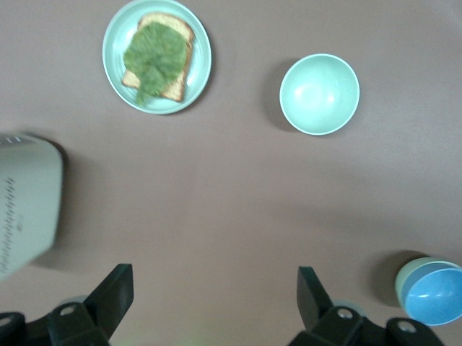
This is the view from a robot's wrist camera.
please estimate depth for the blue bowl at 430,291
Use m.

0.566 metres

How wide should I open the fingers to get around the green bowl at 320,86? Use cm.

13.6 centimetres

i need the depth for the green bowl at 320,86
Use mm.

513 millimetres

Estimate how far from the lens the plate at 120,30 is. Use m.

0.505 metres

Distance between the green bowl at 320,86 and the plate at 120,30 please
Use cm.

37.8 centimetres

